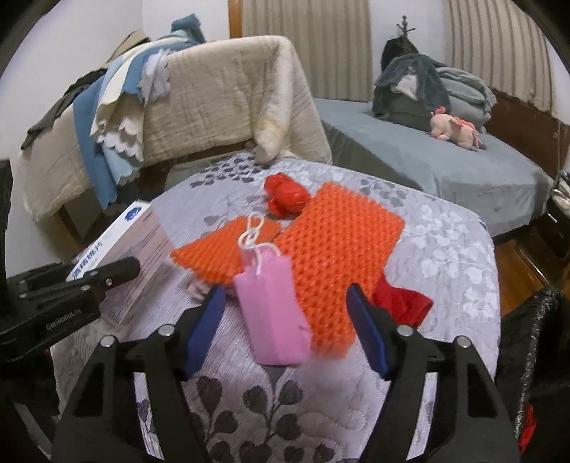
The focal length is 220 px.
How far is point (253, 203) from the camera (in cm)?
33.0
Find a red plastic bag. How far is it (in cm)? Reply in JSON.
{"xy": [287, 194], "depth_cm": 27.9}
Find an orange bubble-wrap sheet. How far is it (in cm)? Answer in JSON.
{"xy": [335, 249], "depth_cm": 17.5}
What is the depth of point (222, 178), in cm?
40.5
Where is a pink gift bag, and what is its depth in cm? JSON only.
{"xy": [273, 303], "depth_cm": 13.9}
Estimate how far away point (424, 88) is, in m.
0.870
